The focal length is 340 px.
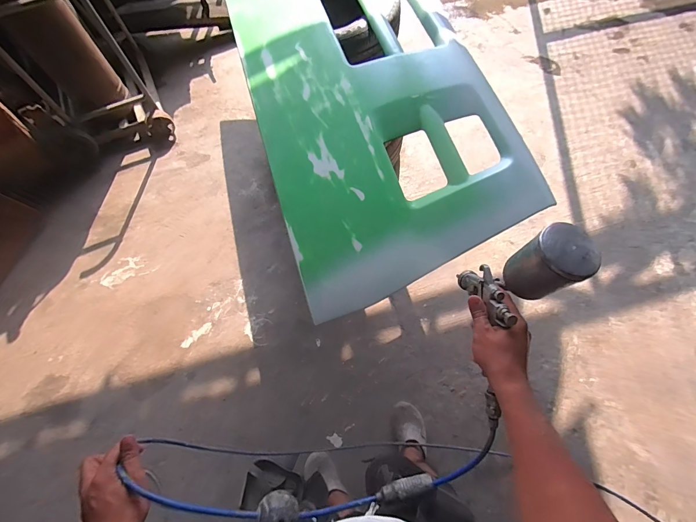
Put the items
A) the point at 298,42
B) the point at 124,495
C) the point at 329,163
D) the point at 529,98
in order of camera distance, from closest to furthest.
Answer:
the point at 124,495 < the point at 329,163 < the point at 298,42 < the point at 529,98

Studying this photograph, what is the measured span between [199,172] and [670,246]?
226.2 centimetres

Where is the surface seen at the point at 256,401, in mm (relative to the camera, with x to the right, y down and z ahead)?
(-347, 535, 1303)

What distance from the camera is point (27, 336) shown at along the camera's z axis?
4.466 ft

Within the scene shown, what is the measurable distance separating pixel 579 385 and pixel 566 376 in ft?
0.168

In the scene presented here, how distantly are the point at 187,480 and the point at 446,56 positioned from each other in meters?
1.648

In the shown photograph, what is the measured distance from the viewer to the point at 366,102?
929 mm

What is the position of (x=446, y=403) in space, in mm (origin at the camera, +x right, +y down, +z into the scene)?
(381, 551, 1319)

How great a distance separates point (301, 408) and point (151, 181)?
134.4 cm

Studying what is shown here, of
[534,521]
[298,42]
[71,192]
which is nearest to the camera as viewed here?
[534,521]

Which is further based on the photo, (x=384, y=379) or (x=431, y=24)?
(x=384, y=379)

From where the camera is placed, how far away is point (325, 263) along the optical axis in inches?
32.11

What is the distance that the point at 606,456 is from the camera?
1.231 metres

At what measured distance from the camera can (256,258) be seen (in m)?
1.564

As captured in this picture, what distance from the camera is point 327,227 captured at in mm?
831

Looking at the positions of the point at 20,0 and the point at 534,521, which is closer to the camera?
the point at 534,521

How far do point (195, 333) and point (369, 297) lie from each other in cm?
94.0

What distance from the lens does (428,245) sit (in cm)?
79.9

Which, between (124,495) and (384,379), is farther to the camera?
(384,379)

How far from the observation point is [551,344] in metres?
1.408

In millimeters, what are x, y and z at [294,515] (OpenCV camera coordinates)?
(-71, 340, 458)

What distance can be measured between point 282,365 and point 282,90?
0.983 metres

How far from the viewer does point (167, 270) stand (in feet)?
5.058
